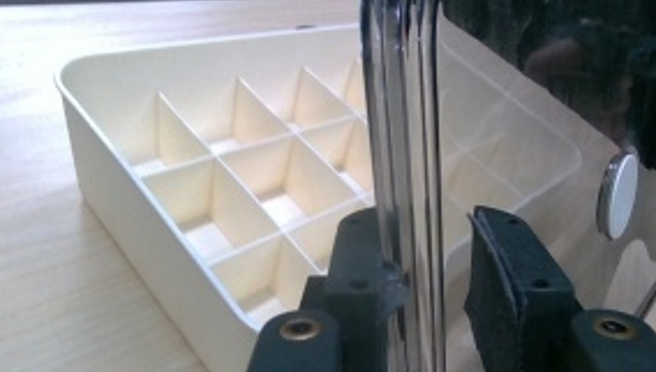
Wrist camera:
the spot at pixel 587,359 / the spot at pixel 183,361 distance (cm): 22.6
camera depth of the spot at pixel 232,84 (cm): 35.1
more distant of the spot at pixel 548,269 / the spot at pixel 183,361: spot at pixel 183,361
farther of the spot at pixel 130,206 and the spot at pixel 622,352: spot at pixel 130,206
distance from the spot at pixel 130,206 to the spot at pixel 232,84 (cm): 13.7
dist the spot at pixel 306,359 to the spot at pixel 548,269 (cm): 4.2
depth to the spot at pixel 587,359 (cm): 5.9
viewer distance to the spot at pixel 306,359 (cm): 6.4
